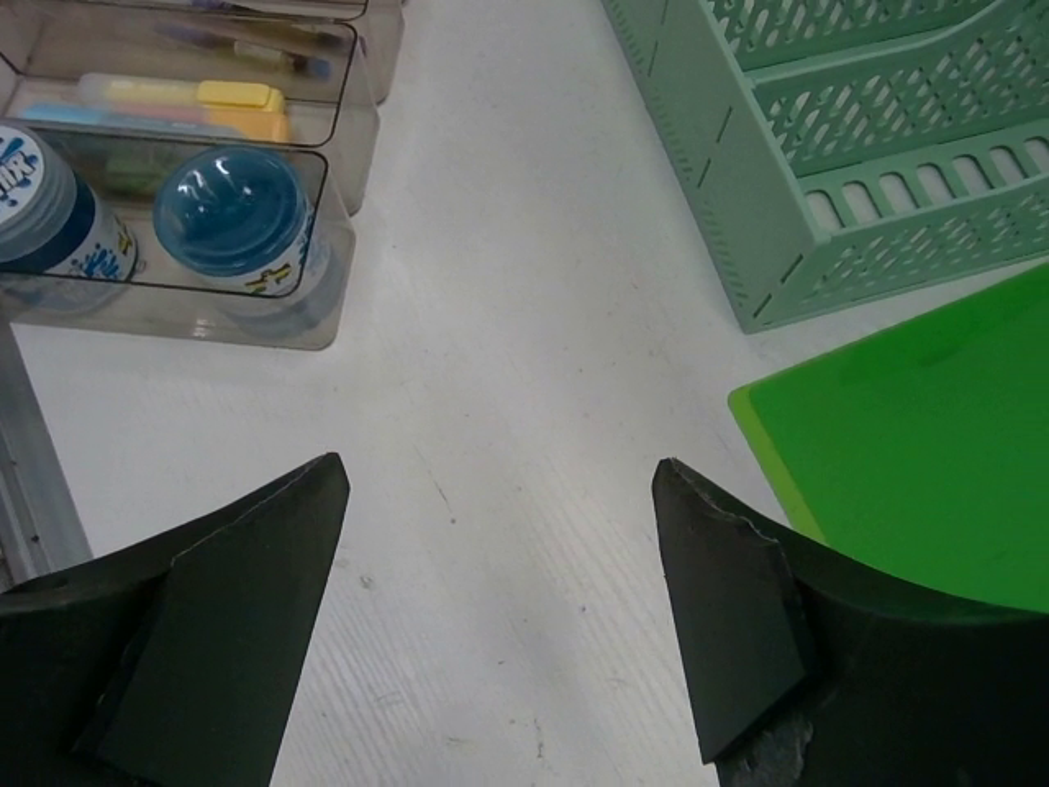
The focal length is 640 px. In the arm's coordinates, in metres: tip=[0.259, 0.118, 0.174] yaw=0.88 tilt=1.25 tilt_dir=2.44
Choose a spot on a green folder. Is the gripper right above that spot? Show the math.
Green folder: at (902, 443)
Going straight down, the gripper lands at: (499, 559)
Error right in the image: about 0.199 m
Error up in the image: about 0.058 m
Image right, in the arm's axes = (cos(yaw), sin(yaw)) = (cos(0.88), sin(0.88)) = (0.637, 0.771)
Image up, in the arm's axes = (-sin(yaw), cos(yaw)) = (-0.771, 0.637)
Move = error right * image right + error up * image up = 0.199 * (0.637, 0.771) + 0.058 * (-0.771, 0.637) = (0.082, 0.190) m
New position = tip + move = (0.259, 0.118) + (0.082, 0.190) = (0.341, 0.308) m
Distance to move = sqrt(0.082^2 + 0.190^2) = 0.207 m
Lined up (within 0.02 m)? 0.207 >= 0.02, so no
